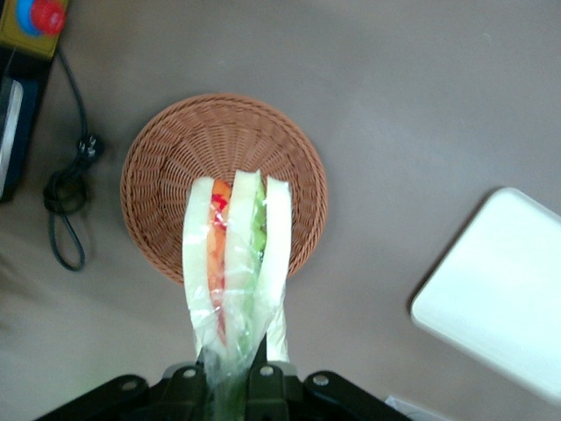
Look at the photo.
Input: How far into the scene is the sandwich at (x=237, y=254), counting from the camera in cm? Just the number.
Output: 15.0
Input: Tell which is farther away: pixel (x=75, y=87) or pixel (x=287, y=193).
Output: pixel (x=75, y=87)
Input: Pixel (x=351, y=77) is how far from the camera in cm? Just the number.
Output: 49.6
Input: Which would the camera see as farther away: pixel (x=378, y=310) or pixel (x=255, y=139)?
Output: pixel (x=378, y=310)
